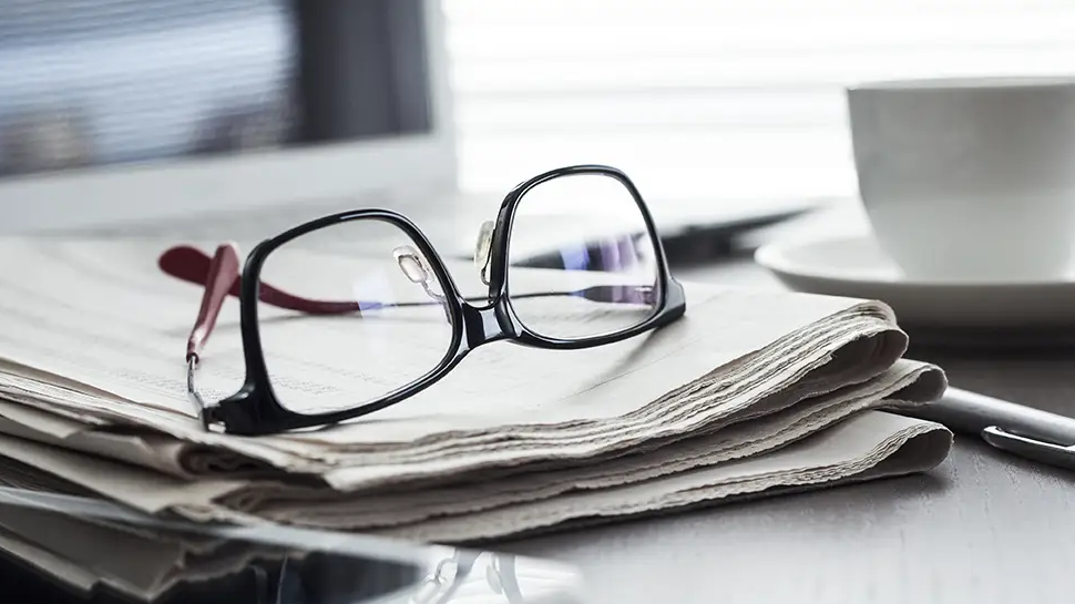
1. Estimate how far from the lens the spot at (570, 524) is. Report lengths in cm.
60.4 cm
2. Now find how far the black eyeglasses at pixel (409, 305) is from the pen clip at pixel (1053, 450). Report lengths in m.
0.178 m
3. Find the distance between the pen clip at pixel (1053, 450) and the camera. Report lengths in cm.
64.8 cm
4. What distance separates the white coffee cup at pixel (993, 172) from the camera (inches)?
31.3 in
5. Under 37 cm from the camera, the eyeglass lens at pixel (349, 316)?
no
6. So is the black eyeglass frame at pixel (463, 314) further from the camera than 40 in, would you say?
no
